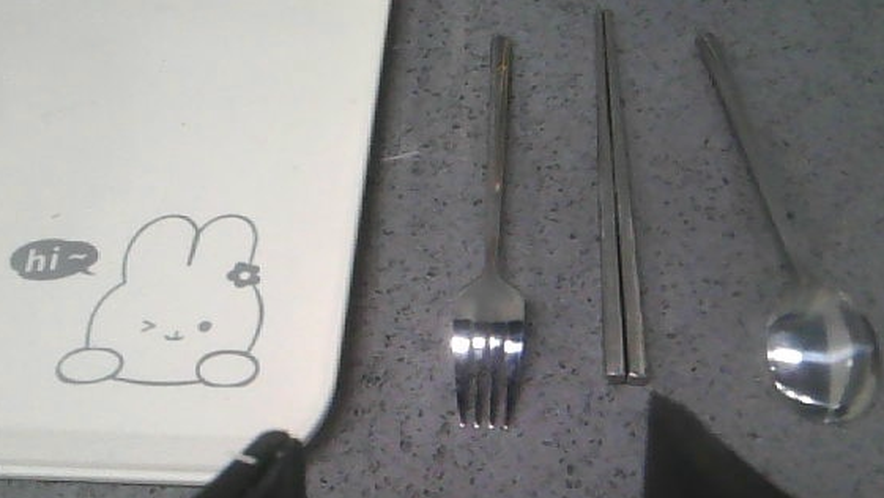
Estimate the sideways and vertical offset of the plate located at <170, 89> from the gripper's line of sight. (in inches) Tell me briefly.
Go 5.1 inches to the left and 1.0 inches up.
I need to know which of the spoon and the fork is closer to the gripper fingertips. Tell me briefly.
Nearer: the fork
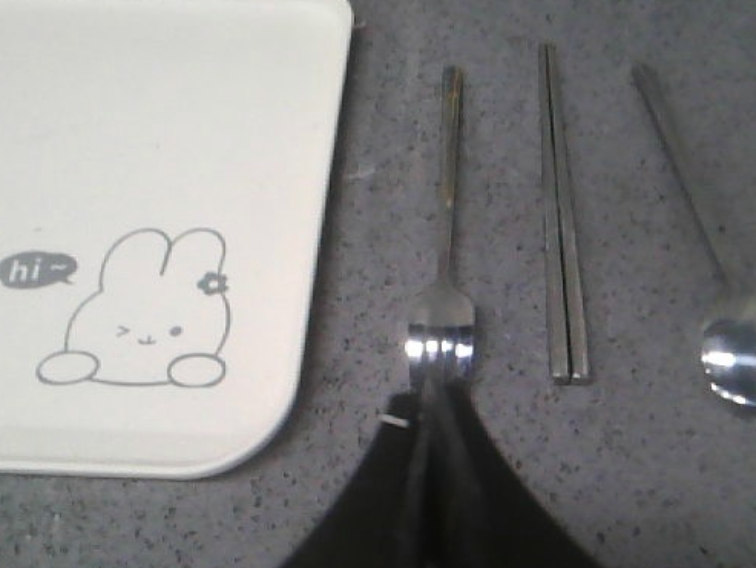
I need to know which of the spoon located at <753, 359> and the fork located at <443, 313> is closer to the gripper fingertips. Tell me briefly.
Nearer: the fork
